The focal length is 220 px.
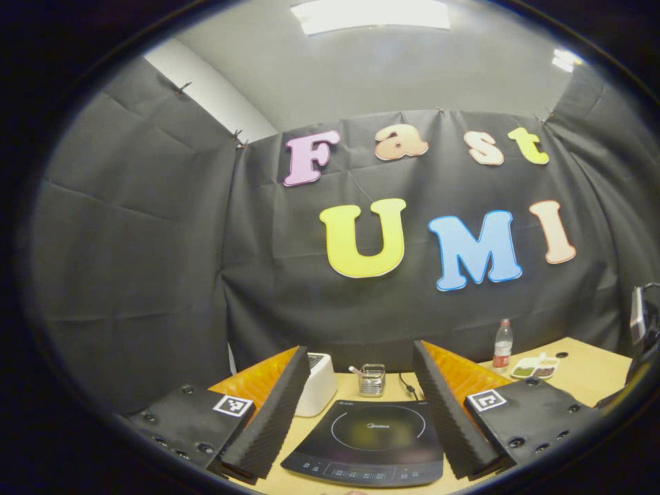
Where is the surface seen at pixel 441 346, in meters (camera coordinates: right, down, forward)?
(0.418, 0.438, 0.688)

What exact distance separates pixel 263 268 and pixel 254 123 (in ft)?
7.96

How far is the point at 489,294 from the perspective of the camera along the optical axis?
26.60 inches

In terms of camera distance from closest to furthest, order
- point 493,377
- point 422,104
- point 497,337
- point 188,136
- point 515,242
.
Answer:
point 493,377, point 497,337, point 515,242, point 188,136, point 422,104

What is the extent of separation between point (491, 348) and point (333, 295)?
70.6 cm

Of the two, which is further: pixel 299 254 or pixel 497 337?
pixel 299 254

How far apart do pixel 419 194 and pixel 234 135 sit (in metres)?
1.37

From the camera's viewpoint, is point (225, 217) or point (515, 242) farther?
point (225, 217)

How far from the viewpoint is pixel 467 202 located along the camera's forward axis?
803 mm

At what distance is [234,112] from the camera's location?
6.331 feet

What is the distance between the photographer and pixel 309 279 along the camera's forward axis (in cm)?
90.8

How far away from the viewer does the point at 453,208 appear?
2.685ft

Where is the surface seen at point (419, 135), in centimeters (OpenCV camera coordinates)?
(45.5, -68.8, 96.0)

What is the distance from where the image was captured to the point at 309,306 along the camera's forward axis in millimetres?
879

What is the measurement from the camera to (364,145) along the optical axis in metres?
1.03

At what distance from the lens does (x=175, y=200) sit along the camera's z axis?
82.2 centimetres

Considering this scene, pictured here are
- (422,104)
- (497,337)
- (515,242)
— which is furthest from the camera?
(422,104)

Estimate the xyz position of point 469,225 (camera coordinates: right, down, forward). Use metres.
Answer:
(0.578, -0.107, 0.778)

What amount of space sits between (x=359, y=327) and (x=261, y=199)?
33.82 inches

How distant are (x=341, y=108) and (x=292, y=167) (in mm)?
2070

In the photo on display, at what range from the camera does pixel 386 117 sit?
3.482ft

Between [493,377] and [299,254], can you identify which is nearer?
[493,377]

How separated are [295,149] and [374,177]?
0.53m
